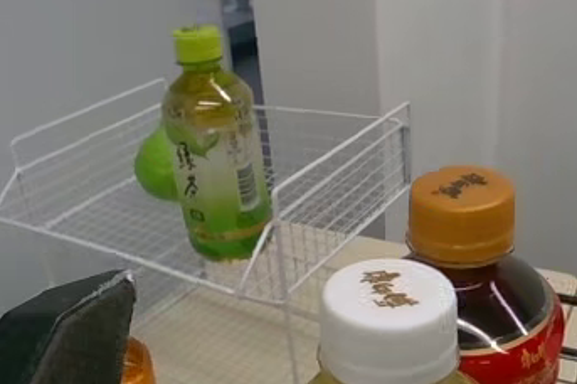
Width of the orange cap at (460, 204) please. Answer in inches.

1.1 in

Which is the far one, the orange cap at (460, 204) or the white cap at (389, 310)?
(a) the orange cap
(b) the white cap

a

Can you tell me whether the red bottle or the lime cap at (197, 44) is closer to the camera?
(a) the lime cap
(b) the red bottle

b

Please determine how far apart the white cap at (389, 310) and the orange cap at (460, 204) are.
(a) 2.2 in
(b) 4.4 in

a

